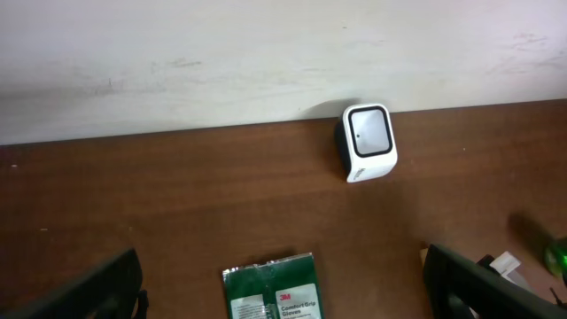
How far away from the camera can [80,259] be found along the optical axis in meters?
0.433

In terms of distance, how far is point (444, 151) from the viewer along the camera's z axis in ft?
1.956

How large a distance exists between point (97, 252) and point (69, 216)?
7.9 cm

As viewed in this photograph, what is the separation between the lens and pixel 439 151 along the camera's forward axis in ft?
1.952

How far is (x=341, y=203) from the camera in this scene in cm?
52.2

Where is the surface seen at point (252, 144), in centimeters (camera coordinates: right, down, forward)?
(-6.2, -3.0, 54.6)

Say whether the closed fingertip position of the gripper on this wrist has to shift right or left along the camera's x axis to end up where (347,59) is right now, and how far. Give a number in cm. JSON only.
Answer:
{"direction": "right", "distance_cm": 9.5}

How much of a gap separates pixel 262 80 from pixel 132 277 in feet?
1.291

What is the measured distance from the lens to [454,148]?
603 mm

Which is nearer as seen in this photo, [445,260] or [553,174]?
[445,260]

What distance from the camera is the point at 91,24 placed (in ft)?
1.015

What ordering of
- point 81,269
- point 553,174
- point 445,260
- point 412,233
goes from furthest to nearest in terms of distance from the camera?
point 553,174 > point 412,233 > point 81,269 > point 445,260

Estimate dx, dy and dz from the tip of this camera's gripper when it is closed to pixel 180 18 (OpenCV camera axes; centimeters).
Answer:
(-11.7, -19.4, 22.5)

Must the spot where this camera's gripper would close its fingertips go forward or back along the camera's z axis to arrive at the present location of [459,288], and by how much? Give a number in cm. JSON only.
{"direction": "back", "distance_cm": 1.9}

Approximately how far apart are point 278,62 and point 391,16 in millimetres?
160

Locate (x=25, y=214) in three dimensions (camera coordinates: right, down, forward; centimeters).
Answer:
(-41.0, 8.5, 44.8)

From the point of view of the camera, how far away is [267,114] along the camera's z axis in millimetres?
547

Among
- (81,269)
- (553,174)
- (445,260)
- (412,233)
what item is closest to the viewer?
(445,260)

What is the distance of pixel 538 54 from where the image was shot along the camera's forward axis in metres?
0.505

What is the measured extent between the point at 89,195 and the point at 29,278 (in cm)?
13.7

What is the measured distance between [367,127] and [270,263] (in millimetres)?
280

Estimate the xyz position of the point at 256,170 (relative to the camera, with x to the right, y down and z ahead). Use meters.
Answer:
(-0.053, 0.018, 0.526)

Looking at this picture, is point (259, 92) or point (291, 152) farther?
point (291, 152)

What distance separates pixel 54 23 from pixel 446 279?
406mm

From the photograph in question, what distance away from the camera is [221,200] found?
49.7cm

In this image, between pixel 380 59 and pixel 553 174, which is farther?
pixel 553 174

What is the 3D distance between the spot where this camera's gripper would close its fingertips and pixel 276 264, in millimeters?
379
